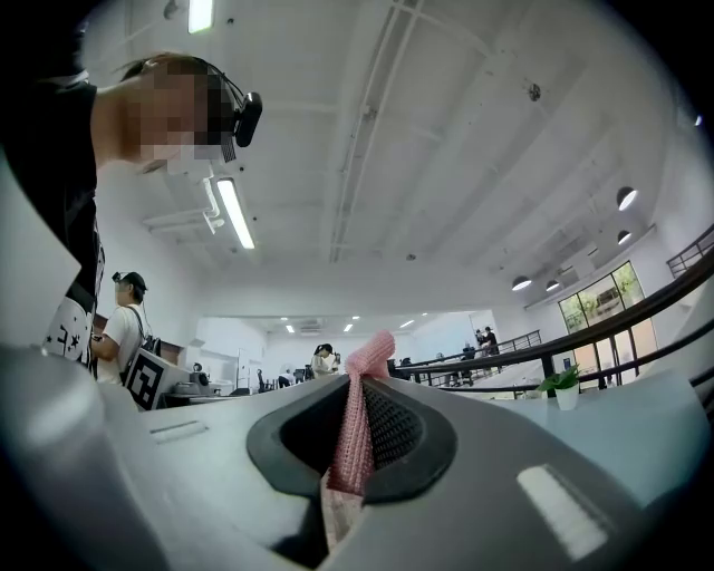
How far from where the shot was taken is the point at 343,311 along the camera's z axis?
360.2 cm

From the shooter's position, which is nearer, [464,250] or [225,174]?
[225,174]

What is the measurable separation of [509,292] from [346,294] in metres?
6.390

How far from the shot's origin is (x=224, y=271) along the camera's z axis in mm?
3257

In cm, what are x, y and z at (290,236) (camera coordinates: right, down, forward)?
(-129.1, -104.4, 312.2)

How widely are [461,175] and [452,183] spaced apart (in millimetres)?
215

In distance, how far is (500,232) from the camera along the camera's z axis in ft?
11.922

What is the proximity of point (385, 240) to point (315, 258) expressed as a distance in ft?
5.487

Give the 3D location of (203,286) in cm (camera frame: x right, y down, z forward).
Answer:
(-342.5, -8.8, 303.0)

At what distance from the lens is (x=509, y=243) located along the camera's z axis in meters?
3.910

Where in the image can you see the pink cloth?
(355, 429)

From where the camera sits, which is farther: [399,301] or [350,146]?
[399,301]

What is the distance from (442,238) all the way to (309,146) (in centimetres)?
352.9

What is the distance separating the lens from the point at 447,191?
2.697 m

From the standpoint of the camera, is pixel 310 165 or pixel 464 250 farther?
pixel 464 250

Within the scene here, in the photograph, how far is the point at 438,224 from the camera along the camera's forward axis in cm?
348.2

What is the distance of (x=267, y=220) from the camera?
8.744ft

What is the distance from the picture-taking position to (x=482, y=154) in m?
1.965
